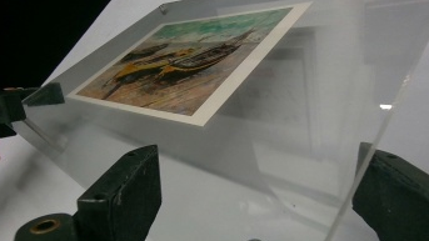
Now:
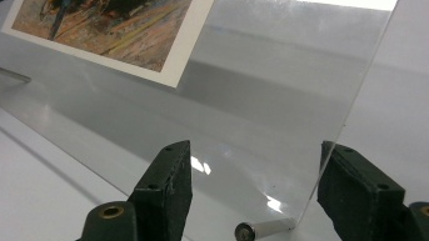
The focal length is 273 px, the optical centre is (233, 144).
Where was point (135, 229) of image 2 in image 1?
on the gripper
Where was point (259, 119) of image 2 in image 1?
[257, 167]
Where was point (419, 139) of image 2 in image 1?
out of view
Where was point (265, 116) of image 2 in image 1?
[264, 162]
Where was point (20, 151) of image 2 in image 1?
hidden
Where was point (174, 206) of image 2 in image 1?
on the gripper
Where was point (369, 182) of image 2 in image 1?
on the gripper
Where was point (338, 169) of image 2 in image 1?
on the gripper
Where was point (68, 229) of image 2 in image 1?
out of view
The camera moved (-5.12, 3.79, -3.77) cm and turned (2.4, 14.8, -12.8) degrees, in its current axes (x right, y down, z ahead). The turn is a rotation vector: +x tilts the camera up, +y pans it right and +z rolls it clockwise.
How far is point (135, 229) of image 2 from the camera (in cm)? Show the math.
Same point in image 1: it moves with the camera, so can't triangulate
Depth ≈ 6.1 cm
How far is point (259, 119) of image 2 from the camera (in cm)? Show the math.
Same point in image 1: (257, 167)
Lens distortion: small
Without the rotation = (257, 167) rotated by (-2.4, -14.8, 12.8) degrees = (179, 176)
Parallax in x = 179 - 259 = -80 px
Pixels from centre = 179 - 233 = -54 px
Depth = (focal length × move right - pixels from centre × move ahead) / parallax = (273 × (-5.12) - (-54) × (-3.77)) / (-80) = (-1397.76 - 203.58) / (-80) = -1601.34 / (-80) = 20.0 cm
